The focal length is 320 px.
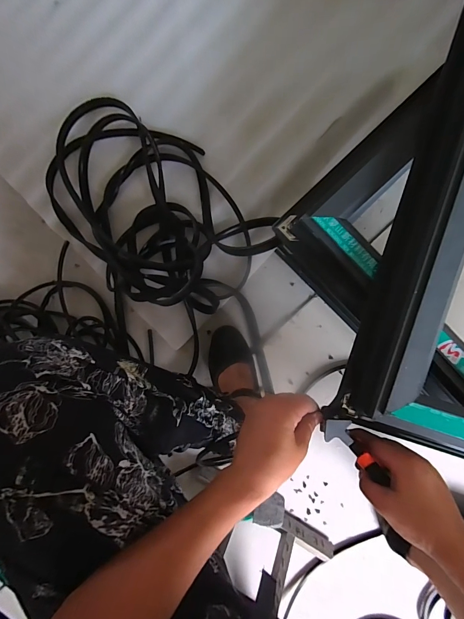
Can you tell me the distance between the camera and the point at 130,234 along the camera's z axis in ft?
2.097

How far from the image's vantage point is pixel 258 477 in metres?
0.317

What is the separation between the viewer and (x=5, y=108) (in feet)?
2.183

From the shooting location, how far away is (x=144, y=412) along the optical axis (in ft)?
1.192

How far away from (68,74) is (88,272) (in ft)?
1.363

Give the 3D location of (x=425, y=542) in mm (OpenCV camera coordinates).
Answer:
(187, 226, 308)

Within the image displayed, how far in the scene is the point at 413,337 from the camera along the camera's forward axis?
0.340 meters

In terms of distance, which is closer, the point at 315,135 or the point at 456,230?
the point at 456,230

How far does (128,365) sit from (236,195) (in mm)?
441

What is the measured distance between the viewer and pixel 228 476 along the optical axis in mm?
324

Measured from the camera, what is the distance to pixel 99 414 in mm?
309

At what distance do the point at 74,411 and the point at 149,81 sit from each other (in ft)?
2.254

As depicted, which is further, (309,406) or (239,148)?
(239,148)

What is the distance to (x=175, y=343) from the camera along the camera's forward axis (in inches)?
26.50

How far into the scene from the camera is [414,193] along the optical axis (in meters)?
0.390

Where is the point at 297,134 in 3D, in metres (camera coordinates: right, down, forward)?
(0.135, -0.363, 0.661)

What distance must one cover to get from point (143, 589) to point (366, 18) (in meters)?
0.964

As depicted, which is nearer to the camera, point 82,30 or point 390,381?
point 390,381

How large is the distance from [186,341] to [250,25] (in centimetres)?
66.1

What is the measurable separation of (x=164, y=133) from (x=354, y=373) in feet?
1.917

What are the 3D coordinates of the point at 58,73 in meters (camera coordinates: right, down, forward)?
(-0.363, -0.494, 0.668)
